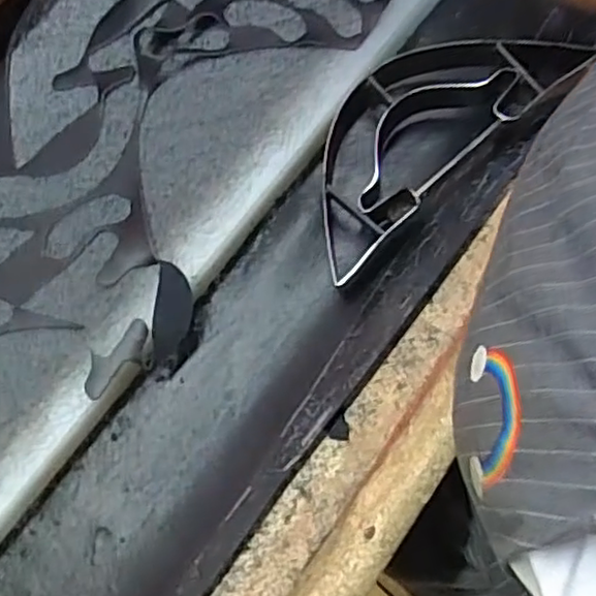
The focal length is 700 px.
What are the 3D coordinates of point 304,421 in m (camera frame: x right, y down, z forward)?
(0.004, 0.089, 0.507)

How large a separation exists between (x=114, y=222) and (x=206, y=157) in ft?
0.291

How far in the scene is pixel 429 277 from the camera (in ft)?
1.717

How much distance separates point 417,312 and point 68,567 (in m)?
0.314

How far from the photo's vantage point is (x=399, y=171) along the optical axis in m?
0.575

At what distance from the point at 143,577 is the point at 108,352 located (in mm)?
162

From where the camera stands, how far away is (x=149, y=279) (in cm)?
53.0

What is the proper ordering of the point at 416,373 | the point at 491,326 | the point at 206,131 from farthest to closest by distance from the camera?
the point at 206,131
the point at 416,373
the point at 491,326

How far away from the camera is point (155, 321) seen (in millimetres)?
520

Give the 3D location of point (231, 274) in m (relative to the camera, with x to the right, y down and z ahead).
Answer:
(-0.053, -0.019, 0.565)

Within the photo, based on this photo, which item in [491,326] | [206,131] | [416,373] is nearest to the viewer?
[491,326]

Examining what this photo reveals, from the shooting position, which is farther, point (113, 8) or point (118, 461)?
point (113, 8)

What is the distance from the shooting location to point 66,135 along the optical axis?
1.864ft

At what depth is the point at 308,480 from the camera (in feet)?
1.644

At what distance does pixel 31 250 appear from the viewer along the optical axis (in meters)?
0.543

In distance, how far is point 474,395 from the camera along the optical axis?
1.047 ft

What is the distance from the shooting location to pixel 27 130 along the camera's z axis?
57.4cm

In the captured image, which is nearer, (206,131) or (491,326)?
(491,326)

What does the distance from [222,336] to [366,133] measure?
21.0 centimetres

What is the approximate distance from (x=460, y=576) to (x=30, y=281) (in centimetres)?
40.1

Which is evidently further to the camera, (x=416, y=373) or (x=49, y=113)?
(x=49, y=113)

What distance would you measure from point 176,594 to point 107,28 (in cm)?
45.2

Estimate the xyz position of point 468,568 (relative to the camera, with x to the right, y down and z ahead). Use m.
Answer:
(0.131, 0.208, 0.541)
